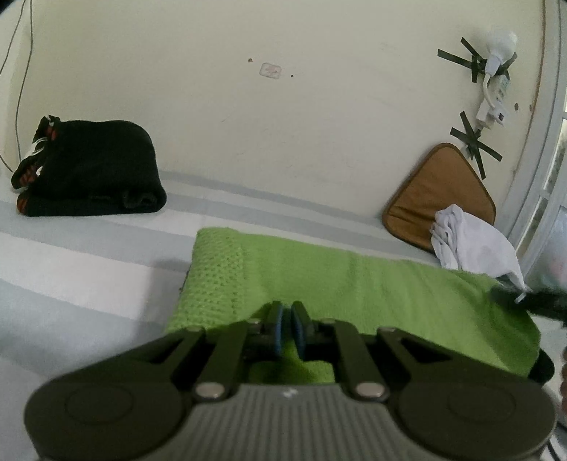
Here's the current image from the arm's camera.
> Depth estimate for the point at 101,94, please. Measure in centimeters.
Somewhere near 36.9 cm.
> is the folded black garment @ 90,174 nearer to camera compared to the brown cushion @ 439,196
Yes
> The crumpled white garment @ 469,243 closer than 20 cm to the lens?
No
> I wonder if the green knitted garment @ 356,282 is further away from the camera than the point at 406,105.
No
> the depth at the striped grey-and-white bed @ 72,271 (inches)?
Somewhere near 6.4 in.
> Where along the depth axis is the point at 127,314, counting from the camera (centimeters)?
It's about 15.2 cm away.
